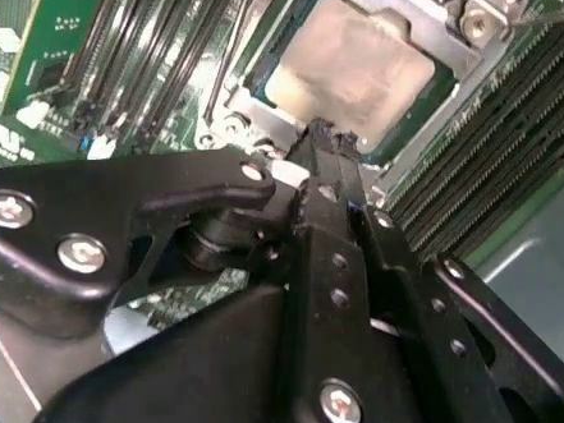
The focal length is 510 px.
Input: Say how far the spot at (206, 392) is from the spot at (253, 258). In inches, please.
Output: 2.0 inches
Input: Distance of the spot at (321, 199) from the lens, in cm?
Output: 11.9 centimeters
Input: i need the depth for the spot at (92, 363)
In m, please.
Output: 0.067 meters
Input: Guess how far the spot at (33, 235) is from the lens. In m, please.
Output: 0.068 meters
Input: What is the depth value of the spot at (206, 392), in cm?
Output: 6.3 centimeters
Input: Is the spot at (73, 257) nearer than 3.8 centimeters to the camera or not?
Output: no
